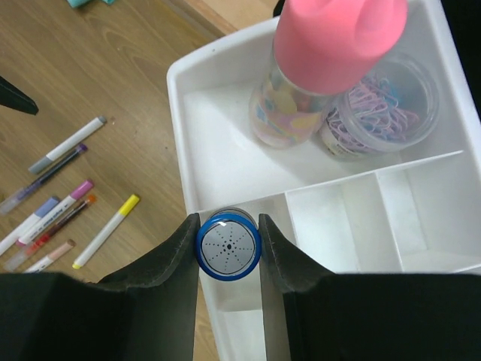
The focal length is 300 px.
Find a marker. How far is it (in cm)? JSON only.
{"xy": [132, 201], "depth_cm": 40.0}
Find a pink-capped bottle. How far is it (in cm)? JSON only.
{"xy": [329, 41], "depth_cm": 9.5}
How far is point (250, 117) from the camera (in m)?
0.196
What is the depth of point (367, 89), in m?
0.186
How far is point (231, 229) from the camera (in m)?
0.116
